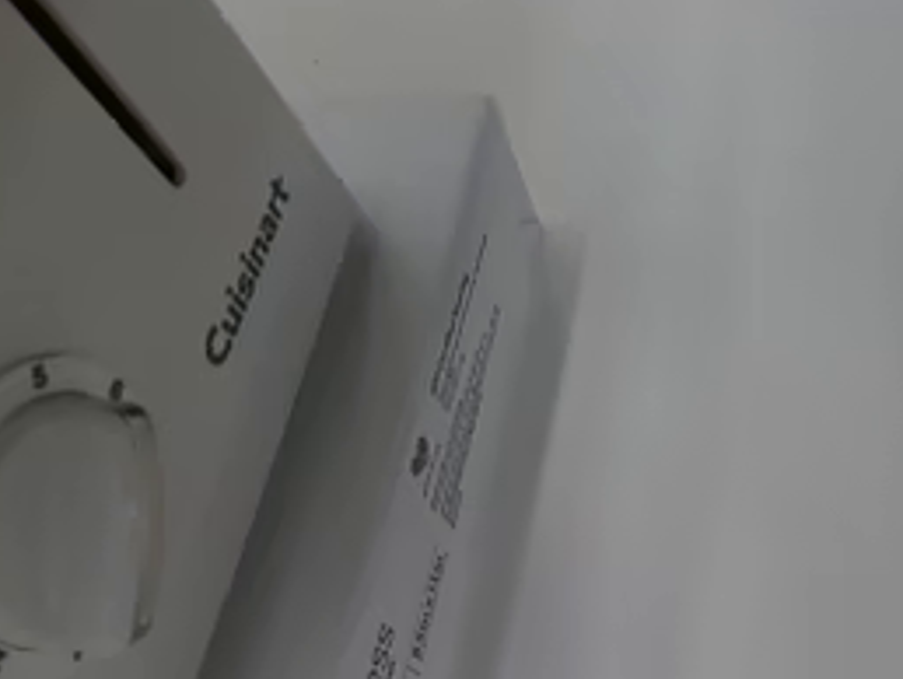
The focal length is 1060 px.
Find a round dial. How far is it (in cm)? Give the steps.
Position in the image: (40, 512)
Endpoints: (40, 362), (40, 677)
Size in the image = 677 − 362 = 315 px
True size ≈ 4.9 cm
Depth = focal length × true size ÷ size in the image = 1060 × 4.9 ÷ 315 = 16.5 cm
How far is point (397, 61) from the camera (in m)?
0.37
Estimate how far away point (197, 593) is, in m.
0.20
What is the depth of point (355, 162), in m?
0.27
